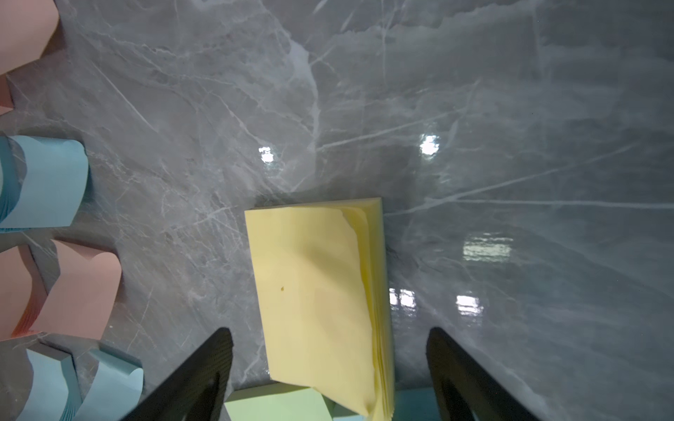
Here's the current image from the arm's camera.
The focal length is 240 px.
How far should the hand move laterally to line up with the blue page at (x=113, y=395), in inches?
Left: 7.4 in

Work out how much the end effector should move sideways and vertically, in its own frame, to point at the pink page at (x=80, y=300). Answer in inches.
Left: 8.0 in, down: 2.4 in

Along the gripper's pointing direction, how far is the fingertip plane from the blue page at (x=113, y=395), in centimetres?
5.0 cm

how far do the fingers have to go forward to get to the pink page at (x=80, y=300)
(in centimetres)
7.5 cm

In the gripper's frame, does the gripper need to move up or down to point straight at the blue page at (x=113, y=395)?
Down

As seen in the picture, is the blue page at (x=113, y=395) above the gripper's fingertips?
No

